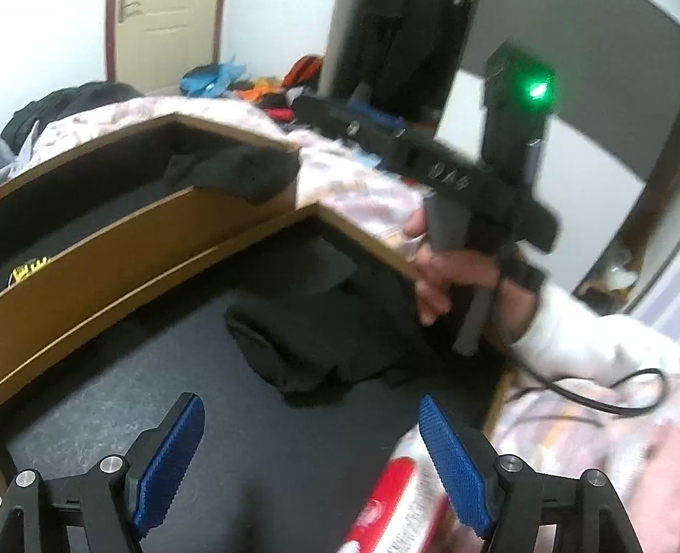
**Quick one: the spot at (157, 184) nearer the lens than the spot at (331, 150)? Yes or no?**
yes

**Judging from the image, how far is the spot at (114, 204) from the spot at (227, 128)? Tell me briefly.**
Roughly 6.2 inches in a straight line.

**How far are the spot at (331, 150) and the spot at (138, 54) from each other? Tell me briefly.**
approx 81.5 inches

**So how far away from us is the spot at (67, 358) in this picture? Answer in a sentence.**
It's 6.3 inches away.

